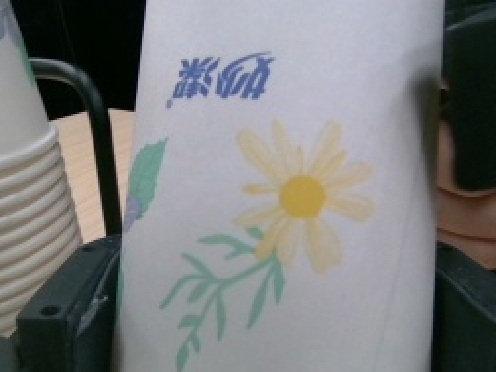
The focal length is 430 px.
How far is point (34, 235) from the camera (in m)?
0.131
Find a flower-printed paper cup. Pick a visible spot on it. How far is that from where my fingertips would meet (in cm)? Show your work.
Where the fingertips would meet: pixel (255, 264), depth ≈ 11.4 cm
Flower-printed paper cup: pixel (272, 369), depth ≈ 5.6 cm
Ahead = object depth − fingertip depth = 5.6 − 11.4 = -5.8 cm
Right of the fingertips ≈ -0.3 cm
Down from the fingertips ≈ 1.0 cm
Total distance = √(ahead² + right² + down²) = √((-5.8)² + (-0.3)² + 1.0²) = 5.9 cm
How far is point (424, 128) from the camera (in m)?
0.061
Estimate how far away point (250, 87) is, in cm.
5.5
